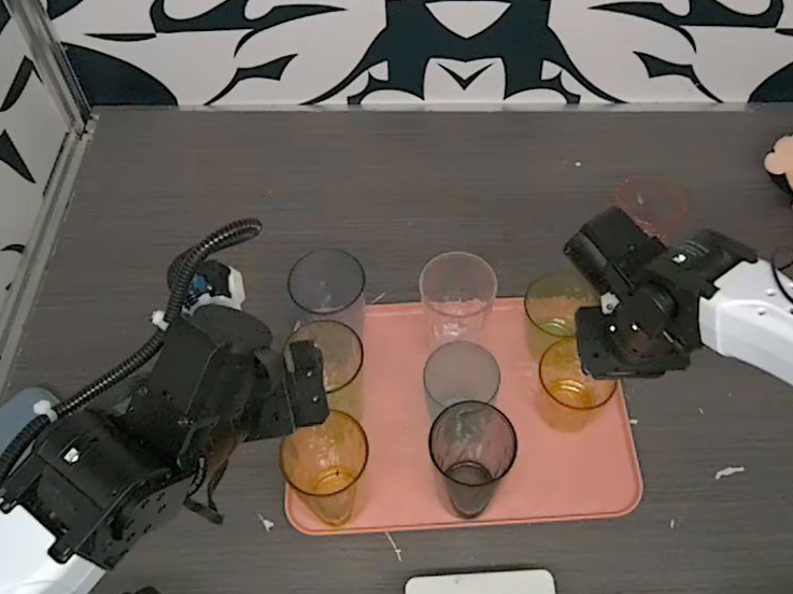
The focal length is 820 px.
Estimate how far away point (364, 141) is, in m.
1.269
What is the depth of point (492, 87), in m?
1.267
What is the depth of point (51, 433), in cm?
49.4
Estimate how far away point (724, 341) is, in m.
0.591
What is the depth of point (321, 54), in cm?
121.3
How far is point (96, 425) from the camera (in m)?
0.503
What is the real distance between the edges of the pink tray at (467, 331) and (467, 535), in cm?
20.9
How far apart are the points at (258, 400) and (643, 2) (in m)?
0.803
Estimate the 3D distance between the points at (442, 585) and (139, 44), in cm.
85.3
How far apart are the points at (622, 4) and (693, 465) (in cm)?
62.5
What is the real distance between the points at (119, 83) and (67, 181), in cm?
16.6
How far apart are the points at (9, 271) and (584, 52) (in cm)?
87.3
